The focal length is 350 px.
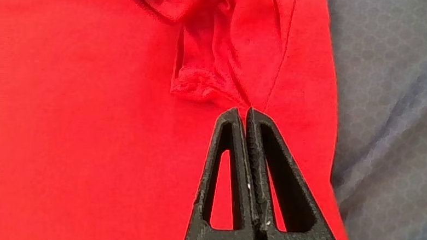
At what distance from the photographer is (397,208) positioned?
20.2 centimetres

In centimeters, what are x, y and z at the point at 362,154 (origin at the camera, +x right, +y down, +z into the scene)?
(9.1, 2.1, 21.3)

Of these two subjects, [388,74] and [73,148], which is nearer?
[388,74]

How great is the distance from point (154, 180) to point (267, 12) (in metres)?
0.146

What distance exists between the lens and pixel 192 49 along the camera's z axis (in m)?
0.261

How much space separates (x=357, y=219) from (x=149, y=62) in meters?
0.186

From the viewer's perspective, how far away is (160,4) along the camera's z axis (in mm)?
239

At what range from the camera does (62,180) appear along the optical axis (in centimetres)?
29.8

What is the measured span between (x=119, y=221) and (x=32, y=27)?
0.650ft

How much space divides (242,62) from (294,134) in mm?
59

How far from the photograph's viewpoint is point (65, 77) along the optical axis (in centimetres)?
30.9

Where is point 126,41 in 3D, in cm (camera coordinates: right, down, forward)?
(-7.1, -6.5, 28.9)

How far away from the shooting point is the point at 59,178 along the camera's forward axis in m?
0.299

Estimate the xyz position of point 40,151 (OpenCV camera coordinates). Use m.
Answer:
(-0.152, 0.028, 0.309)

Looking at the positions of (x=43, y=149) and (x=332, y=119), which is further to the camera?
(x=43, y=149)

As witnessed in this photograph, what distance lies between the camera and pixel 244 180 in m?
0.093

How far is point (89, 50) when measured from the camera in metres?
0.302

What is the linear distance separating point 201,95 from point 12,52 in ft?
0.678

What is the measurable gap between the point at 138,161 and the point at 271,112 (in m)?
0.115

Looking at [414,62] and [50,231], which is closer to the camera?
[414,62]

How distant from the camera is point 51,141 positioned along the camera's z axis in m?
0.306
